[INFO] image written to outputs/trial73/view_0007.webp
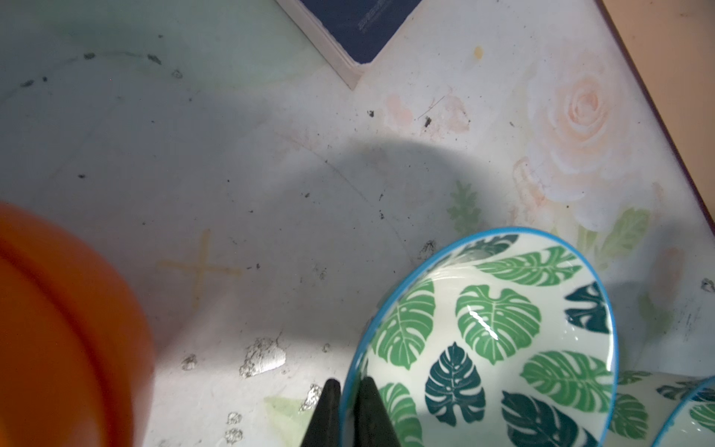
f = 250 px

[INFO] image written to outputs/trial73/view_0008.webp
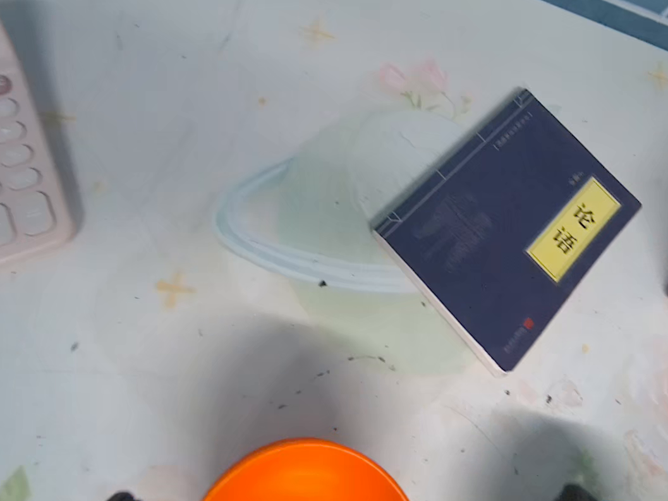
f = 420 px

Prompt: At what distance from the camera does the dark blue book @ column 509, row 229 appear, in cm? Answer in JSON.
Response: {"value_cm": 30.9}

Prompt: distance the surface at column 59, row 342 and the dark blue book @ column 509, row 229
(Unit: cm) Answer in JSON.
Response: {"value_cm": 30.1}

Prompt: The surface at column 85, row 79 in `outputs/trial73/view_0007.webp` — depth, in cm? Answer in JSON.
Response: {"value_cm": 9.1}

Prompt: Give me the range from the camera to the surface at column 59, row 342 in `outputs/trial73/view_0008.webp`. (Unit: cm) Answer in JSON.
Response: {"value_cm": 25.3}

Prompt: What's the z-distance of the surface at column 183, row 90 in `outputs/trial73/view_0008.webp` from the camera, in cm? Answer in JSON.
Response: {"value_cm": 30.4}

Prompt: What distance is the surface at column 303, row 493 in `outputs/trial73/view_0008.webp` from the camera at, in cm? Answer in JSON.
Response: {"value_cm": 23.0}

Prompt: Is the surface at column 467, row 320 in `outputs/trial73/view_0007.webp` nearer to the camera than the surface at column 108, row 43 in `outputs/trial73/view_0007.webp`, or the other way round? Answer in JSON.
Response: {"value": "surface at column 108, row 43 in `outputs/trial73/view_0007.webp`"}

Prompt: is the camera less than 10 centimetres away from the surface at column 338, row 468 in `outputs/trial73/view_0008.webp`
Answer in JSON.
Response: {"value": false}

